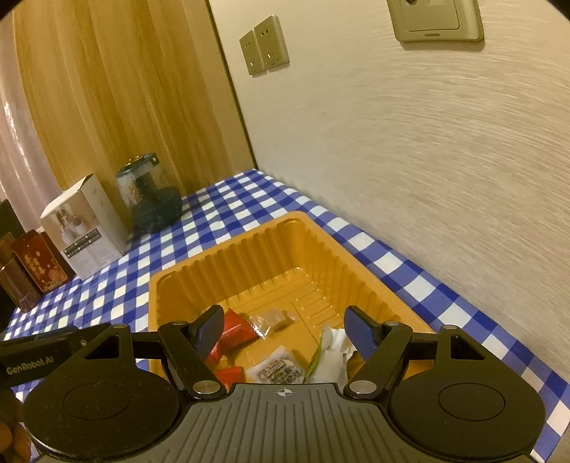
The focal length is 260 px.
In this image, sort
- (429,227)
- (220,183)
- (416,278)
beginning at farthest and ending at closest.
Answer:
(220,183) → (416,278) → (429,227)

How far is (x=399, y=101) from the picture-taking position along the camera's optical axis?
0.691ft

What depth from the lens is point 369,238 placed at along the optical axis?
0.355 metres

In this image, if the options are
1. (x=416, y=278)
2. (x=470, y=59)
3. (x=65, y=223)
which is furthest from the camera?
(x=65, y=223)

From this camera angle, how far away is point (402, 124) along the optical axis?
22.4 centimetres

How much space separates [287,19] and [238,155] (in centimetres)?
43.0

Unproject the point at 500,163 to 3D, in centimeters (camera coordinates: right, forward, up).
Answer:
(16.7, 14.6, 6.3)

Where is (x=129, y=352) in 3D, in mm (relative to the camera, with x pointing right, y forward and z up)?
(-46, 65, -32)

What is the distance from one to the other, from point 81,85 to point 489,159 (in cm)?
74.4

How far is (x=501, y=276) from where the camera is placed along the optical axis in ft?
0.599

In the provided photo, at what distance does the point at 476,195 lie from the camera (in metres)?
0.183

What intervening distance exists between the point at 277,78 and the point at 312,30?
0.147 m

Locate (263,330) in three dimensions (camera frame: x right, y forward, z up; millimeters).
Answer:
(-20, 268, -88)

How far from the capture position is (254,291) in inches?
13.21

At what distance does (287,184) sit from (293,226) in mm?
273

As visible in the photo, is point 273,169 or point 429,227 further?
point 273,169

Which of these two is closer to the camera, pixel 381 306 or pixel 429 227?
pixel 381 306

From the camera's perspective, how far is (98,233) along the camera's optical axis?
0.463 metres

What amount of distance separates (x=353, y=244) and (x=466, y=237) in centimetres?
16.5

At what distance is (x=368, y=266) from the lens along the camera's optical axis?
31.7cm

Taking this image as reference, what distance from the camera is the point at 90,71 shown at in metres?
0.397

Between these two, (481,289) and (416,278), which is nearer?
(481,289)
